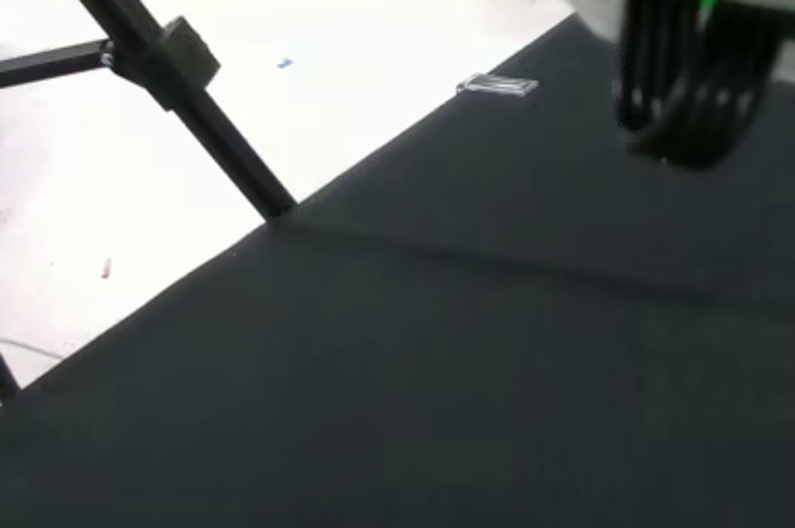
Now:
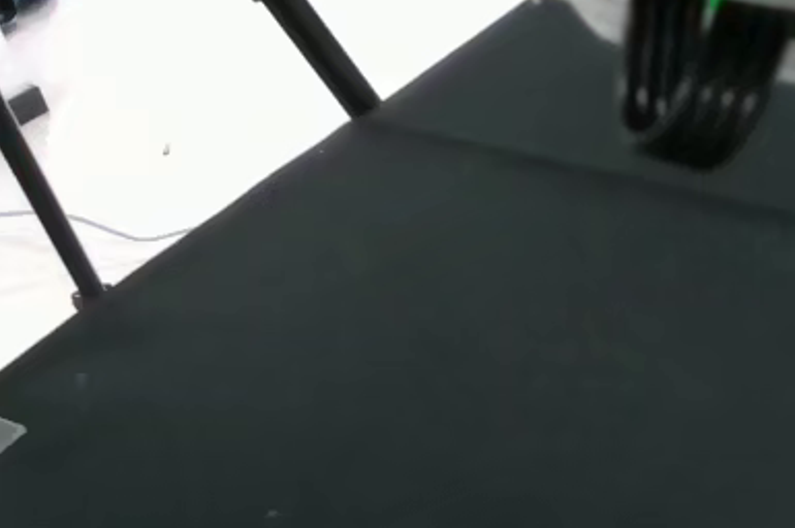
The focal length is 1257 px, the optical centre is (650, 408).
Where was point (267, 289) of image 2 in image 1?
[174, 390]
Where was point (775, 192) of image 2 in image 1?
[685, 276]
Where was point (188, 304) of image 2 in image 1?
[93, 407]
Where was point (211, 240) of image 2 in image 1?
[119, 344]
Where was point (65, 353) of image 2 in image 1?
out of view
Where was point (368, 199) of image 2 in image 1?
[280, 297]
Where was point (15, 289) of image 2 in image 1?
out of view
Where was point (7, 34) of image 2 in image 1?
out of view
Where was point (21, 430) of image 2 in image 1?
out of view
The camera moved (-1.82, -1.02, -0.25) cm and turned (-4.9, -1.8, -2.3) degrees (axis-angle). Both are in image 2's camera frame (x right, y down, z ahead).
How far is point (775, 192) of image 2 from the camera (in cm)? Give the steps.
Match in image 1: (685, 276)
Lens distortion: small
Corrected for the turn = (685, 276) rotated by (4.9, 1.8, 2.3) degrees = (733, 168)
Parallax in x = 733 − 775 = -42 px
Pixels from centre = 733 − 650 = 83 px
Depth = (focal length × move right − pixels from centre × move ahead) / parallax = (1257 × (-1.82) − 83 × (-0.25)) / (-42) = (-2287.74 − (-20.75)) / (-42) = -2266.99 / (-42) = 54.0 cm
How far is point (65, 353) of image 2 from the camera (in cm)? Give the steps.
Match in image 1: out of view, so can't triangulate
Depth ≈ 49.8 cm
